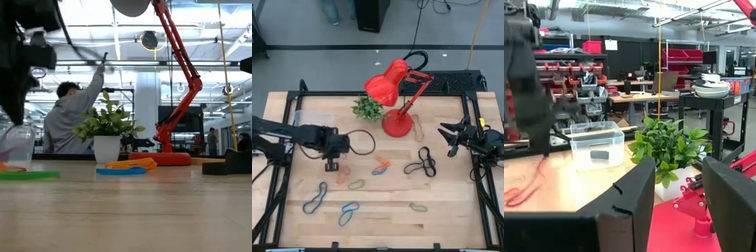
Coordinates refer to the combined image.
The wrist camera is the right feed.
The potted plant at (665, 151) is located 0.287 meters from the end effector's fingertips.
